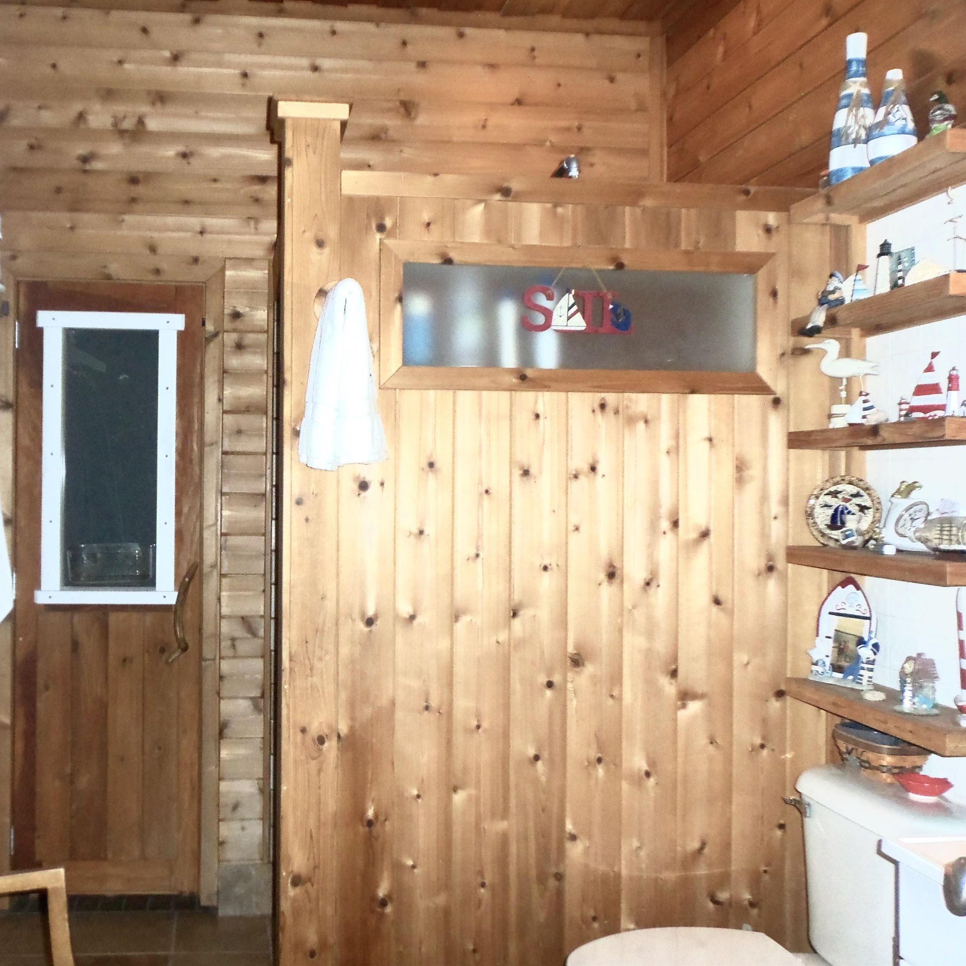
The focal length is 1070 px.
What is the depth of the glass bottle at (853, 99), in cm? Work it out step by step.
Edges: (861, 32), (844, 180)
True size ≈ 32.5 cm
Apparent size = √((861 - 844)² + (180 - 32)²) = 149 px
Depth = focal length · true size / apparent size = 1070 · 32.5 / 149 = 233.4 cm
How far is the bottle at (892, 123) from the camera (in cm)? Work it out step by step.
Edges: (887, 72), (905, 149)
True size ≈ 16.4 cm
Apparent size = √((905 - 887)² + (149 - 72)²) = 79 px
Depth = focal length · true size / apparent size = 1070 · 16.4 / 79 = 222.1 cm
